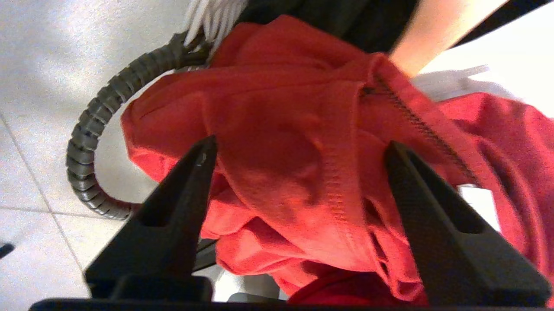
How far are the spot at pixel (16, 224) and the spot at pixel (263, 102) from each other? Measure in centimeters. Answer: 104.3 centimetres
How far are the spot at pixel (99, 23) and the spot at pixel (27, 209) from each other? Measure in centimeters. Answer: 60.9 centimetres
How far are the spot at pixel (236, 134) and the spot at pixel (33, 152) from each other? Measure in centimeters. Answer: 77.7 centimetres
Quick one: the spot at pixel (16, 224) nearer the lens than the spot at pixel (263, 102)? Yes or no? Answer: no
